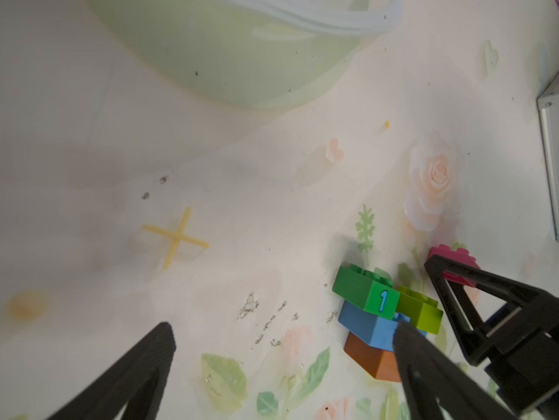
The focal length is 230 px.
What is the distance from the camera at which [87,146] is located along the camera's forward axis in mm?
109

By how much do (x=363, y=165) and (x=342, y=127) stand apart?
33 mm

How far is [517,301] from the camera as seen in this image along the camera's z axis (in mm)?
161

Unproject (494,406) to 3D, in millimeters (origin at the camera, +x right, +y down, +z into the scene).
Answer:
(56, 48, 61)

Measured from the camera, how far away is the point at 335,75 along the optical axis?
168mm

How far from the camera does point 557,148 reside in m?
0.339

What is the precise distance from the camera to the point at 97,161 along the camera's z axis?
0.365 feet

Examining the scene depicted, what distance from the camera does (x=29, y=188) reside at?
4.01 inches

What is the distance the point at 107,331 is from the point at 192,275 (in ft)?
0.145

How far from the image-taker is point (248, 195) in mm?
145

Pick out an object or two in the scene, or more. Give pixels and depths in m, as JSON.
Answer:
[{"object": "dark green brick", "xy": [356, 290], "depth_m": 0.164}, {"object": "light blue brick", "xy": [368, 327], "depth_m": 0.165}, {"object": "orange brick", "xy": [368, 357], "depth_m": 0.174}]

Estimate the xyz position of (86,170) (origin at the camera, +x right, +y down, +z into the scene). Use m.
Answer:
(-0.088, -0.017, 0.110)

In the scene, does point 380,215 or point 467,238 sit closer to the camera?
point 380,215

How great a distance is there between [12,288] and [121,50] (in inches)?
4.26

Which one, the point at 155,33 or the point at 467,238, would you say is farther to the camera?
the point at 467,238

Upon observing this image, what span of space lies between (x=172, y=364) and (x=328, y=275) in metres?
0.112

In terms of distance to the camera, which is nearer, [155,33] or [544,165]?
[155,33]

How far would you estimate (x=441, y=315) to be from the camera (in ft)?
0.639
